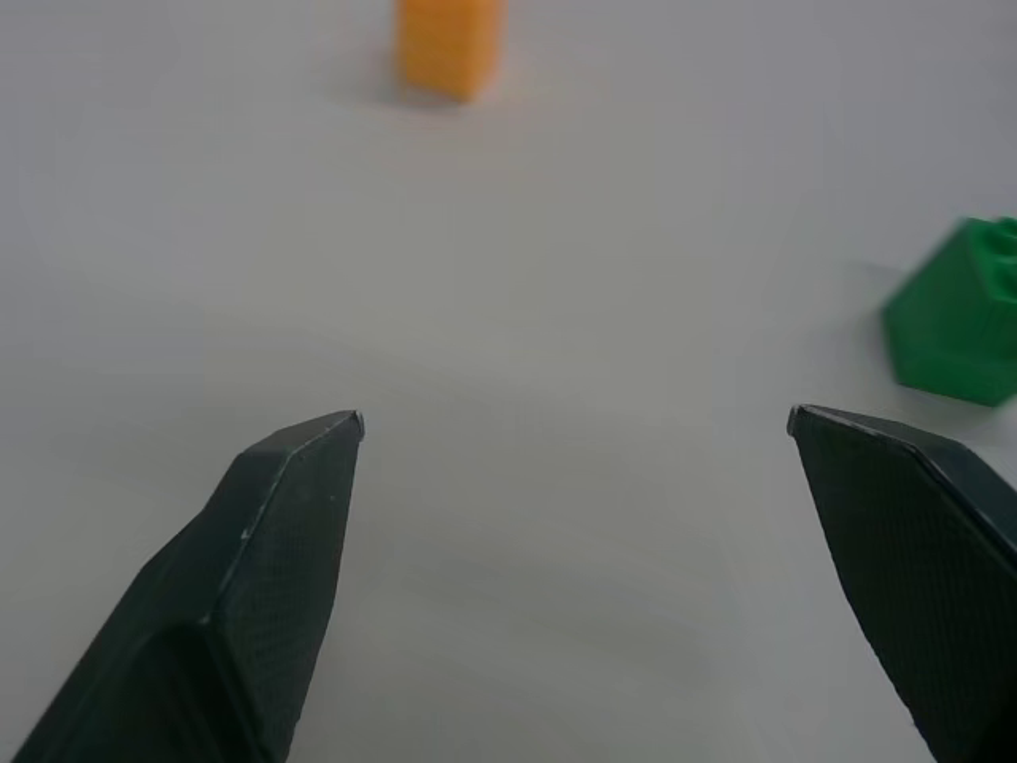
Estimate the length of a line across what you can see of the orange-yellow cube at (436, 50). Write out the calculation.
True size ≈ 3.5 cm
Opposite edges: (398, 50), (496, 50)
Size in pixels = 496 - 398 = 98 px
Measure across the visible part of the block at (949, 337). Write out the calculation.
True size ≈ 4.2 cm
Opposite edges: (949, 236), (949, 395)
Size in pixels = 395 - 236 = 159 px
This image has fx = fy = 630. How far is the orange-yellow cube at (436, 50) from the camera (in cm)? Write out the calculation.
Depth = focal length · true size / size in pixels = 630 · 3.5 / 98 = 22.5 cm
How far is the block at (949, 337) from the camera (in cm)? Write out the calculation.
Depth = focal length · true size / size in pixels = 630 · 4.2 / 159 = 16.6 cm
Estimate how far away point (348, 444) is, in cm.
9.3
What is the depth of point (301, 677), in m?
0.07
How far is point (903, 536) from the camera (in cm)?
7.2
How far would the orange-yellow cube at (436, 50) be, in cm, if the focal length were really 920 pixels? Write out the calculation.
Depth = focal length · true size / size in pixels = 920 · 3.5 / 98 = 32.9 cm
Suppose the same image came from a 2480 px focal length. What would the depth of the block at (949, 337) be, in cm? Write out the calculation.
Depth = focal length · true size / size in pixels = 2480 · 4.2 / 159 = 65.5 cm
